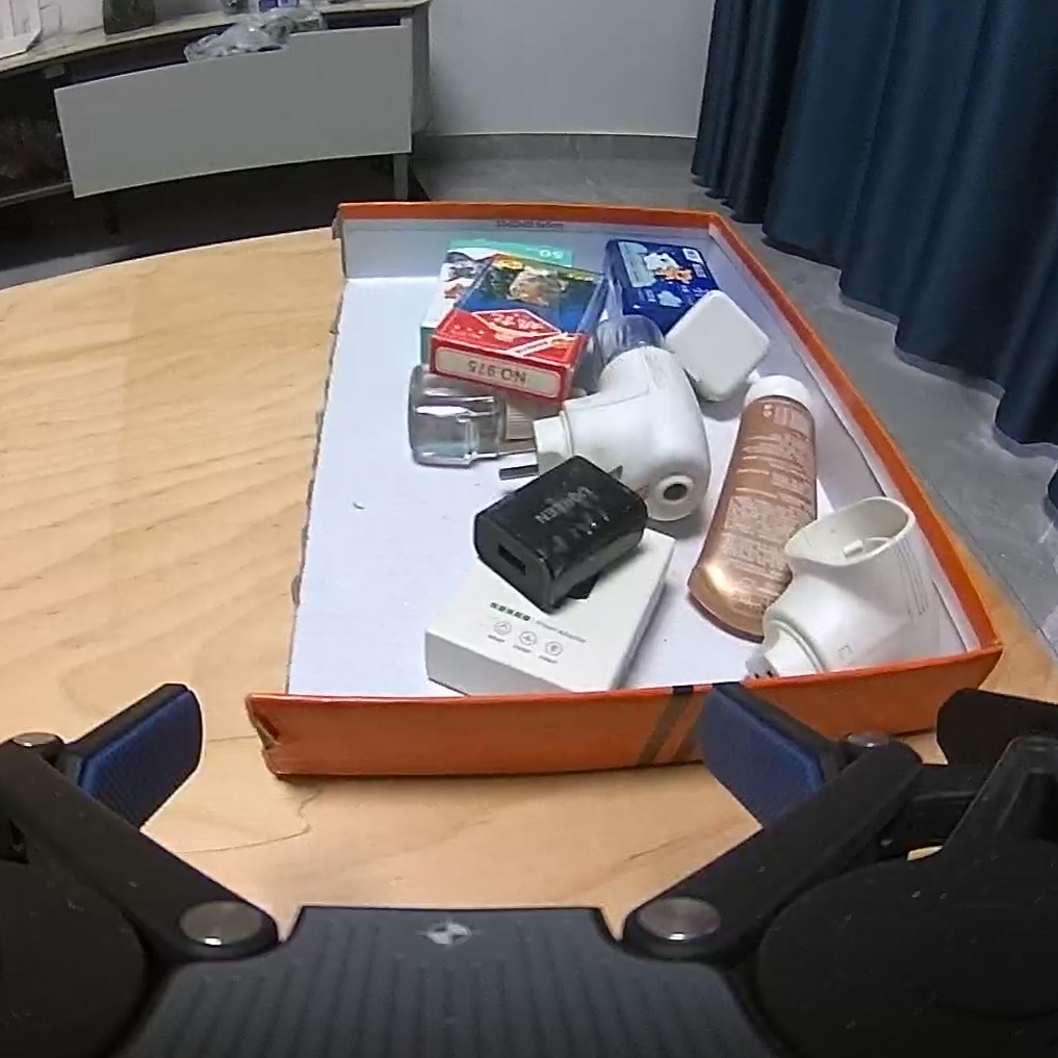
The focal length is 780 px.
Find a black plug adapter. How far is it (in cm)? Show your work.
Position in the image: (558, 533)
Endpoints: (505, 579), (613, 478)
Size in the image = √((613 - 505)² + (579 - 478)²) = 148 px
Physical size ≈ 4.9 cm
Distance from the camera = focal length × physical size / size in the image = 780 × 4.9 / 148 = 25.8 cm
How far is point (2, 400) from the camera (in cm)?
38.5
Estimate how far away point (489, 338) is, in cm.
31.8
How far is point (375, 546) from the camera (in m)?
0.302
